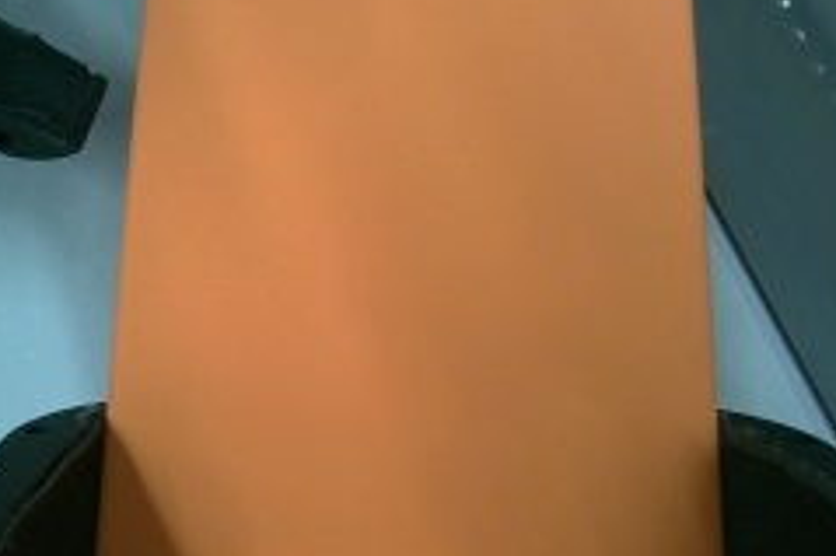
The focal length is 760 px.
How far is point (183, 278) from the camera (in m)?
0.09
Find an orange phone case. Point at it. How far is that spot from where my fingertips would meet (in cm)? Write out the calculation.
Where the fingertips would meet: pixel (387, 435), depth ≈ 11.2 cm
Orange phone case: pixel (414, 473), depth ≈ 8.0 cm
Ahead = object depth - fingertip depth = 8.0 - 11.2 = -3.2 cm
Right of the fingertips ≈ 0.0 cm
Down from the fingertips ≈ 0.2 cm
Straight-line distance = sqrt(ahead^2 + right^2 + down^2) = sqrt((-3.2)^2 + 0.0^2 + 0.2^2) = 3.2 cm
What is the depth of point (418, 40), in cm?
8.9
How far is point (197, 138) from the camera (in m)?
0.09
